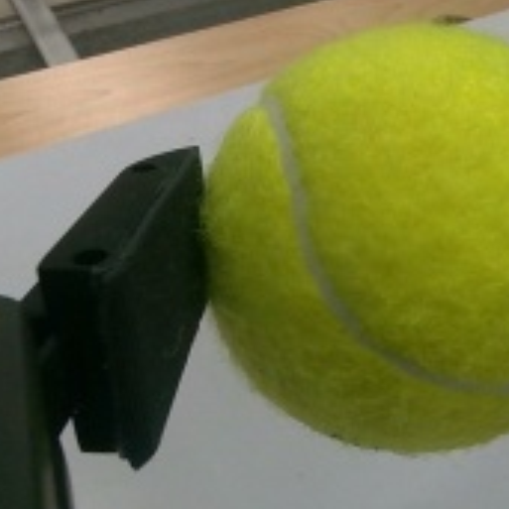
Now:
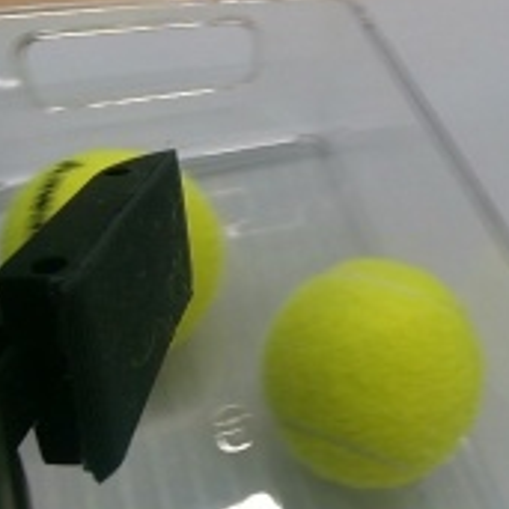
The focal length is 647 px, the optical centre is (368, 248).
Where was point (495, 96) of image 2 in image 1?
hidden
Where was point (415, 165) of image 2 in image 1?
hidden
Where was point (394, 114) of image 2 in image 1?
hidden
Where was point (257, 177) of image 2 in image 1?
out of view
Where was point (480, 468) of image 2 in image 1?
out of view
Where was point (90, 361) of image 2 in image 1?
on the gripper
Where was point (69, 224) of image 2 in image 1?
on the gripper
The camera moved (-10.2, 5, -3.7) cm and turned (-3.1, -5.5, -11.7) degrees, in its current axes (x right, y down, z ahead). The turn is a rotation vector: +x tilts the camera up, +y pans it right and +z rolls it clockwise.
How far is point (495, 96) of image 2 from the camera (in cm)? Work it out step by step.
Match in image 1: hidden, so can't triangulate
Depth by eye ~ 34.2 cm
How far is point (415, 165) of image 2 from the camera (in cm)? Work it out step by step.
Match in image 1: hidden, so can't triangulate
Depth by eye ~ 29.8 cm
